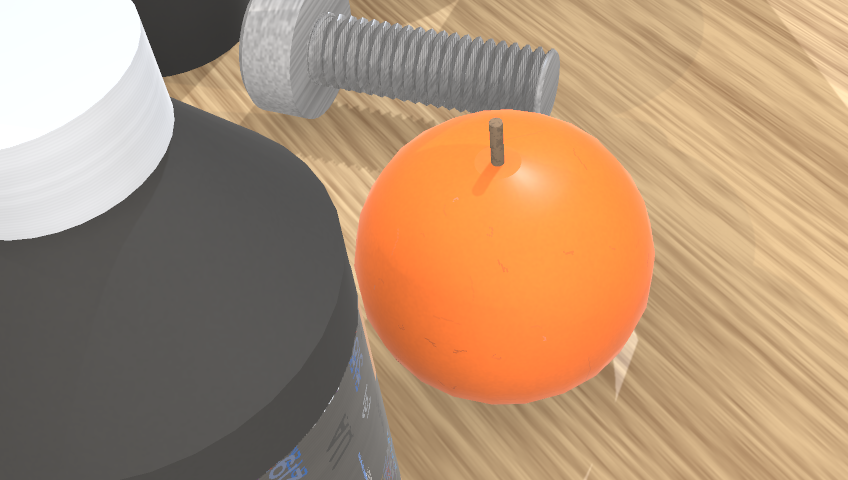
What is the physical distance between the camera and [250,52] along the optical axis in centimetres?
26.2

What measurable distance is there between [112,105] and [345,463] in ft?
0.22

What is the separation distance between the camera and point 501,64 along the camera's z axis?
0.839ft

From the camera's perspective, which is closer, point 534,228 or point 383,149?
point 534,228

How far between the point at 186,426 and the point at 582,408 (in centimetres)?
11.9

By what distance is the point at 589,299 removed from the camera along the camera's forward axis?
188 millimetres

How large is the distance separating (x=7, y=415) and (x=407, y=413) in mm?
116

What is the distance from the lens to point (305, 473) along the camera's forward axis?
0.464 ft

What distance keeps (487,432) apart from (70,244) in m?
0.12

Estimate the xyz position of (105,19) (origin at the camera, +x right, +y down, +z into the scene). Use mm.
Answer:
(-35, -24, 113)

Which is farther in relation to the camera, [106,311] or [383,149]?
[383,149]

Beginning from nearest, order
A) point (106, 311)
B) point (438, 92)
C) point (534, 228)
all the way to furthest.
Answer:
point (106, 311) < point (534, 228) < point (438, 92)

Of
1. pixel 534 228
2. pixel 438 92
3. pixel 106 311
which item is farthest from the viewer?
pixel 438 92

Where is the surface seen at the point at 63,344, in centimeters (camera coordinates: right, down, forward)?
(-4.1, 1.2, 11.6)

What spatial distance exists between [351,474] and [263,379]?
0.119 feet

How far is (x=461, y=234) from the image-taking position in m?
0.19

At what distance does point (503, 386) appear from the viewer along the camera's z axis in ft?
0.64

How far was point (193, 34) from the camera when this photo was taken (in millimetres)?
295

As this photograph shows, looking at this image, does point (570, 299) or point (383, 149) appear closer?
point (570, 299)

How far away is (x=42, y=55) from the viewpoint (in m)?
0.11

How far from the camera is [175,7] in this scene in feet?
0.94

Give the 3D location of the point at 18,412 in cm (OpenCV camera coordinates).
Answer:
(-4.7, 2.0, 11.9)
